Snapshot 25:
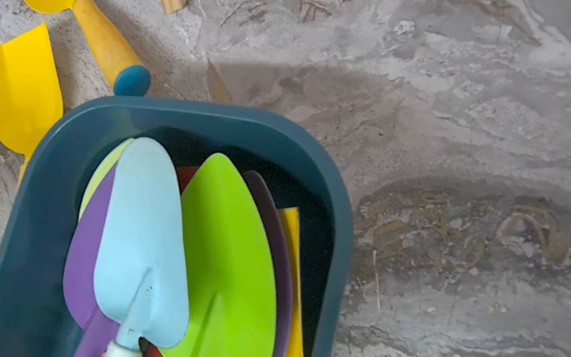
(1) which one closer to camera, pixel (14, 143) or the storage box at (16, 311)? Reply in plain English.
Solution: The storage box at (16, 311) sits closer.
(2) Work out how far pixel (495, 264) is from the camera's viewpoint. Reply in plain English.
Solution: Depth: 22 centimeters.
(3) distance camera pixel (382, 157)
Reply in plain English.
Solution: Pixel (382, 157) sits about 24 centimeters away.
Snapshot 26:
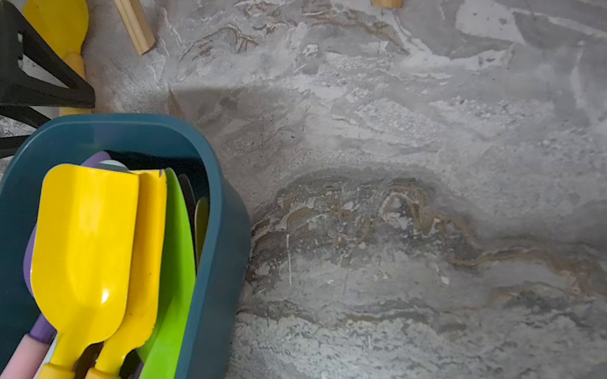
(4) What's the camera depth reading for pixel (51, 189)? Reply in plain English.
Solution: Approximately 17 centimeters.
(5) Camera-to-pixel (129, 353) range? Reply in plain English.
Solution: About 17 centimeters.
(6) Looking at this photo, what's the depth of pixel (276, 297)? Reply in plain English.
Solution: About 20 centimeters from the camera.
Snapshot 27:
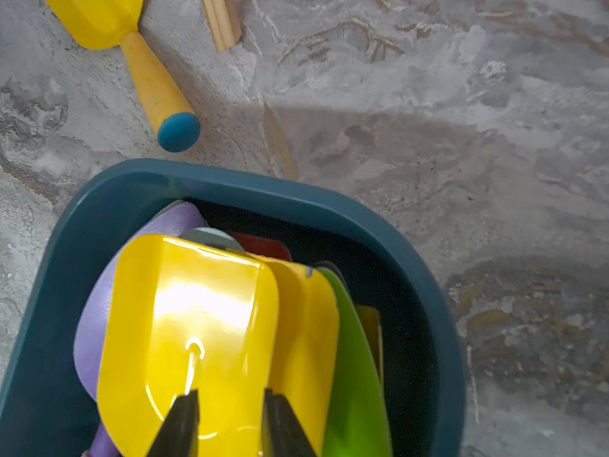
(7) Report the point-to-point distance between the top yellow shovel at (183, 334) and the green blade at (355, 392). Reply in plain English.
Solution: About 6 centimeters.
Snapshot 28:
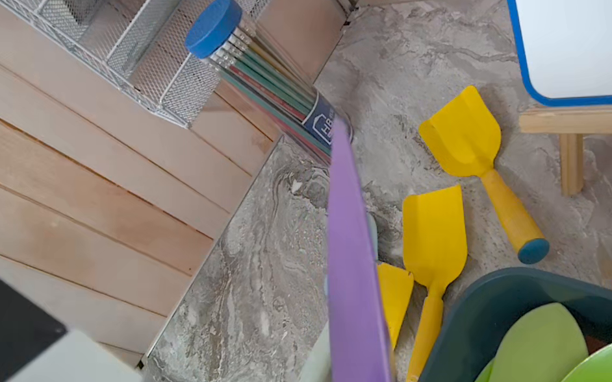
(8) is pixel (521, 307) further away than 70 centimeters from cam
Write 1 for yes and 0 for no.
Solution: 0
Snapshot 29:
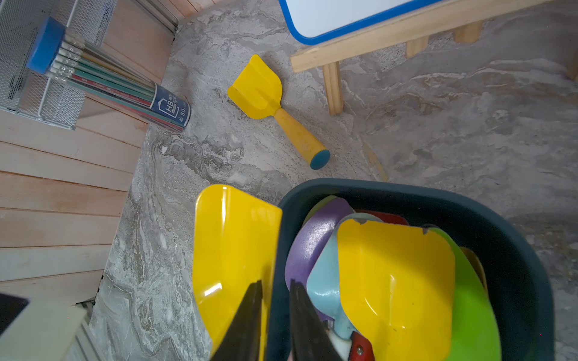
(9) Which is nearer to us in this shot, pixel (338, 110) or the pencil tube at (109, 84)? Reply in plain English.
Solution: The closer one is pixel (338, 110).
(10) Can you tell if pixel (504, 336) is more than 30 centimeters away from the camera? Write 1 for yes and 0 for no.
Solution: 0
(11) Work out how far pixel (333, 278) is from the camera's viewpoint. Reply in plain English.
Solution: Somewhere near 17 centimeters.
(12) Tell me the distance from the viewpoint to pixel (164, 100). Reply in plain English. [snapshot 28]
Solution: Approximately 58 centimeters.
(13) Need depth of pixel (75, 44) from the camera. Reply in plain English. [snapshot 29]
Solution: 27 centimeters or so.
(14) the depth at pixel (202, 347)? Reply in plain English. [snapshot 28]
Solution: The camera is 59 centimeters from pixel (202, 347).
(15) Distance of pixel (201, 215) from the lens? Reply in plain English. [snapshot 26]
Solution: The depth is 18 centimeters.
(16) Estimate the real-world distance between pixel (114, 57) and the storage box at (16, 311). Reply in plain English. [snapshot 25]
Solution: Around 15 centimeters, point to point.
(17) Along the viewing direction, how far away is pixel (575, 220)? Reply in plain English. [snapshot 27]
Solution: Close to 16 centimeters.
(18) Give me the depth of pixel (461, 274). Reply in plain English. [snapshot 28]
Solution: Approximately 37 centimeters.
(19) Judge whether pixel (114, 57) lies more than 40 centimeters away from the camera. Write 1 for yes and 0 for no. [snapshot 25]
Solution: 0
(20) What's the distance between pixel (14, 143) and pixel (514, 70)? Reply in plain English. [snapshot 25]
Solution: Straight line: 30 centimeters.
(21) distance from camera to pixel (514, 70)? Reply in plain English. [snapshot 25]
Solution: Roughly 24 centimeters from the viewpoint.
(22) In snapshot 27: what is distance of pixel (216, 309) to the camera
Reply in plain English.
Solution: Approximately 13 centimeters.
